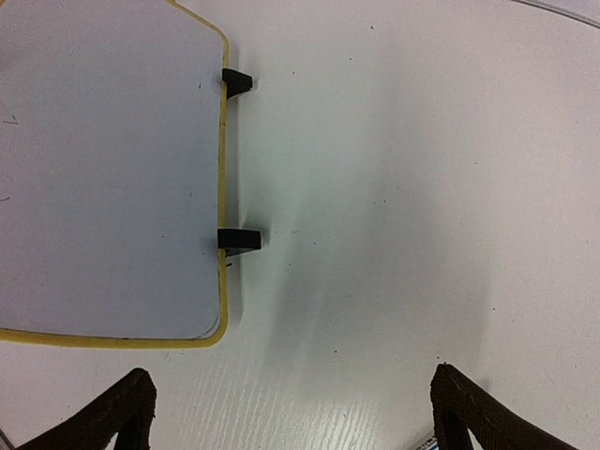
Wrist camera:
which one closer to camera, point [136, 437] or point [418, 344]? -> Point [136, 437].
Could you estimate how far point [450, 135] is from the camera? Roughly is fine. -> Approx. 9 inches.
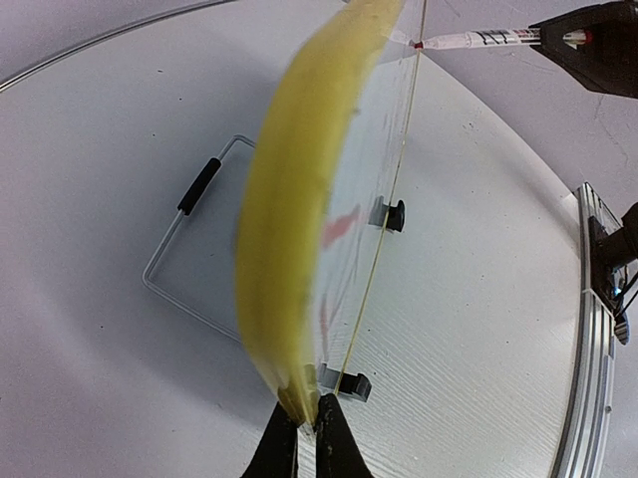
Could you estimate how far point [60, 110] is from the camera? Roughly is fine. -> Approx. 10 inches.
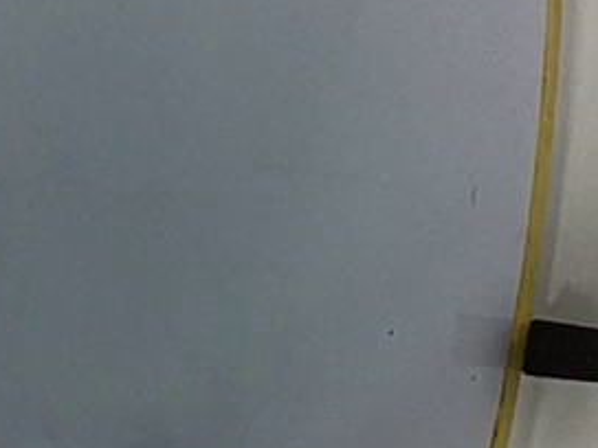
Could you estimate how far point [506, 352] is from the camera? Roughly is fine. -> Approx. 7 inches.
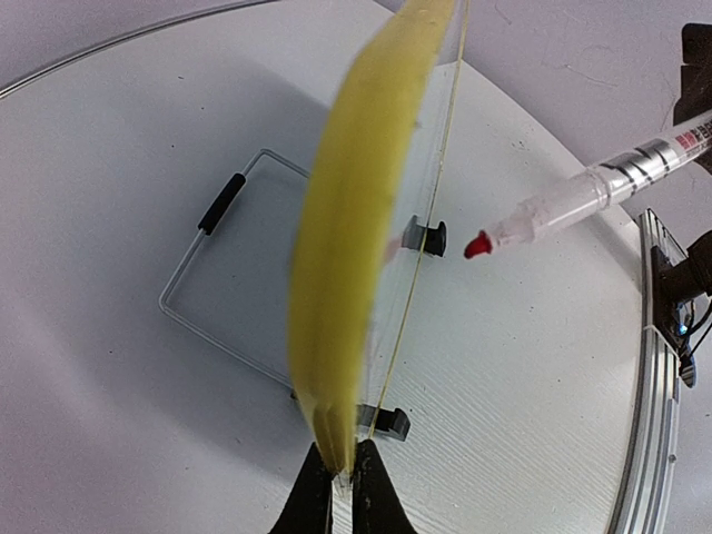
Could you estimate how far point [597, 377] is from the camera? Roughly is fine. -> Approx. 13 inches.
